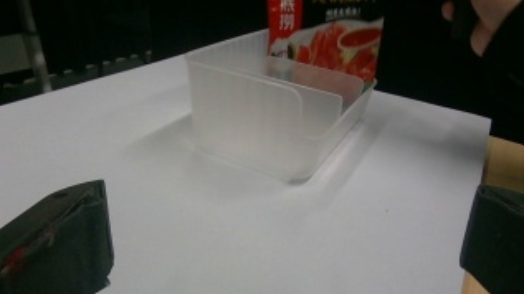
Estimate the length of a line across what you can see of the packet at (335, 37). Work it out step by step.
Real size ≈ 13.4 cm
Edges: (270, 37), (381, 37)
Size in pixels = 381 - 270 = 111 px
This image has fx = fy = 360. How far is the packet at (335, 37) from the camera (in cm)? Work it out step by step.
Depth = focal length × real size / size in pixels = 360 × 13.4 / 111 = 43.5 cm
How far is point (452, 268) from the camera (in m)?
0.261
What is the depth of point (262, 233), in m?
0.277
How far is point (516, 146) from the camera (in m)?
0.486
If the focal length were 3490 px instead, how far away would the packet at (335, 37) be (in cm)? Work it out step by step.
Depth = focal length × real size / size in pixels = 3490 × 13.4 / 111 = 421.3 cm
